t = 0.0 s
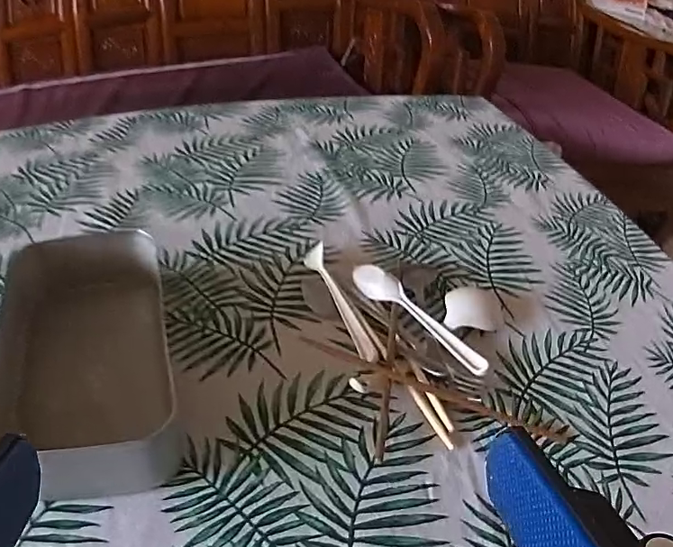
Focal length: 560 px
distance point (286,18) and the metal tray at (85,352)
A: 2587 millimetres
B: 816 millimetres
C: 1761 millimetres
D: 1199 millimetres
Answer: D
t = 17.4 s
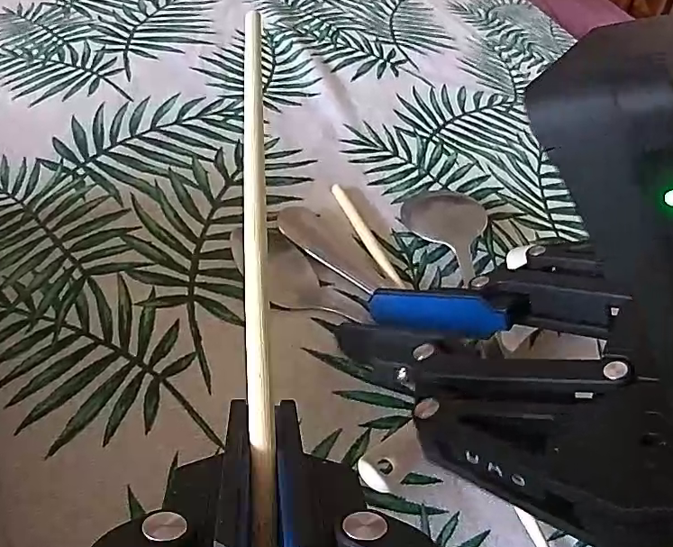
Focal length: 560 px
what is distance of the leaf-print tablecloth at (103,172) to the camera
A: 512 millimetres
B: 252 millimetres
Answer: B
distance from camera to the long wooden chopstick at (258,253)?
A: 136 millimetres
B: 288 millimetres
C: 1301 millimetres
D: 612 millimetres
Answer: A
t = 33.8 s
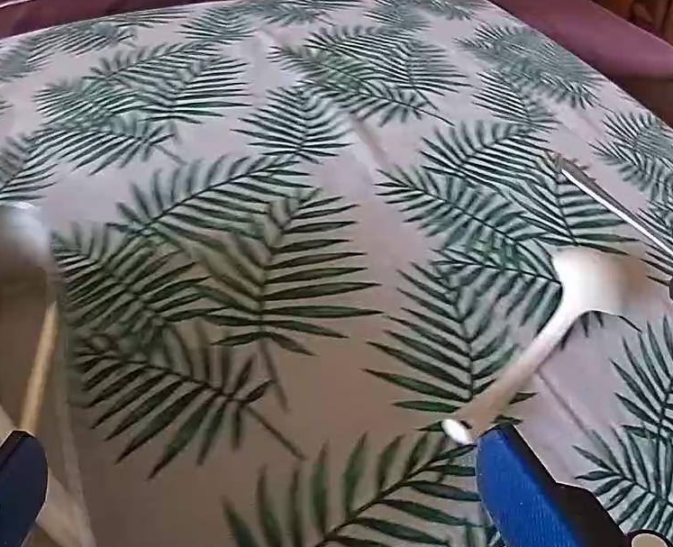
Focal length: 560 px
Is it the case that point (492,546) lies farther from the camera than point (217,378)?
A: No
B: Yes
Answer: A
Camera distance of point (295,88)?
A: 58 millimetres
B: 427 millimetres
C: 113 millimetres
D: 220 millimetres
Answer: B
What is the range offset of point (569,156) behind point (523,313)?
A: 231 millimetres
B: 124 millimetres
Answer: B
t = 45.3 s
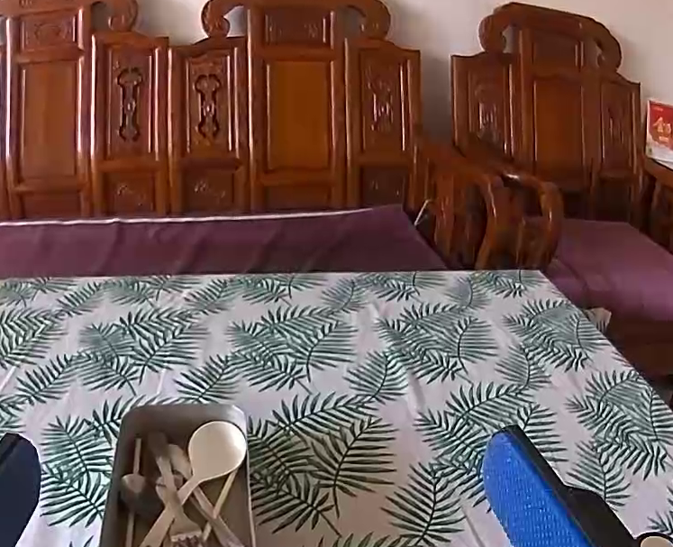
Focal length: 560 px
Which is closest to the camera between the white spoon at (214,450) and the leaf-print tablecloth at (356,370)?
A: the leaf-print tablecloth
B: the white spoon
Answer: B
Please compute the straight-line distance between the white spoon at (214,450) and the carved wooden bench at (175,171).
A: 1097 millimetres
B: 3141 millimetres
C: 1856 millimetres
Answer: A
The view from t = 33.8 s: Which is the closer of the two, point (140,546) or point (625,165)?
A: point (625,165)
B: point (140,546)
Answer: B
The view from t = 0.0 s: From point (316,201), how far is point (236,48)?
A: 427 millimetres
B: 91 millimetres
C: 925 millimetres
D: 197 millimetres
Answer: C
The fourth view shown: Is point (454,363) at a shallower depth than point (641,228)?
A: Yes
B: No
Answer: A
